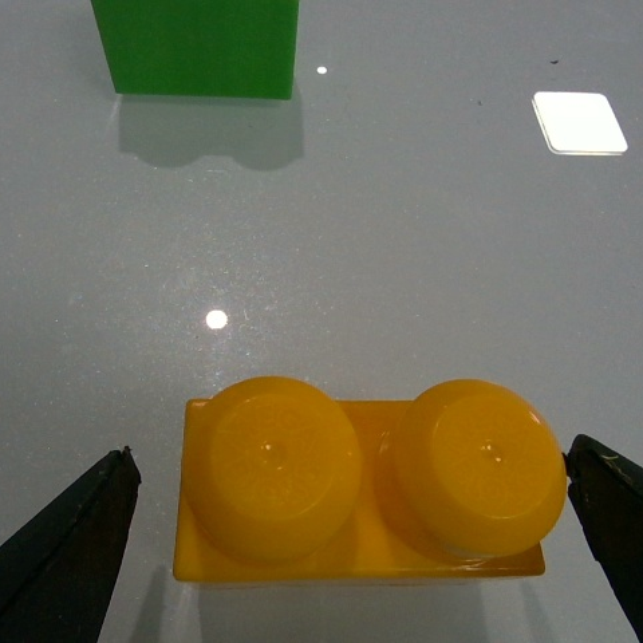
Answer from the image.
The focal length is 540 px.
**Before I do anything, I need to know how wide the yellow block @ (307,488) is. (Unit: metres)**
Roughly 0.028 metres.

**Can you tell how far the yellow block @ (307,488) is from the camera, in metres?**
Roughly 0.076 metres.

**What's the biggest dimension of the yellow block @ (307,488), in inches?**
Roughly 2.2 inches.

